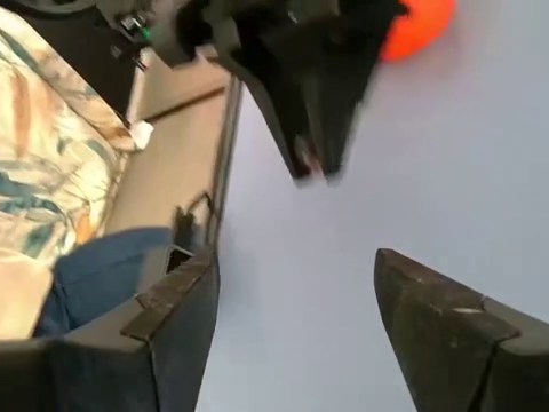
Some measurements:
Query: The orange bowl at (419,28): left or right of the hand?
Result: right
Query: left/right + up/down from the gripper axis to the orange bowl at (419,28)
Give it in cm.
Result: right by 11.4 / up by 8.4
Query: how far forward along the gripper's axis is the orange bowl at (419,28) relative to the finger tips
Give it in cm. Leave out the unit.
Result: 22.6
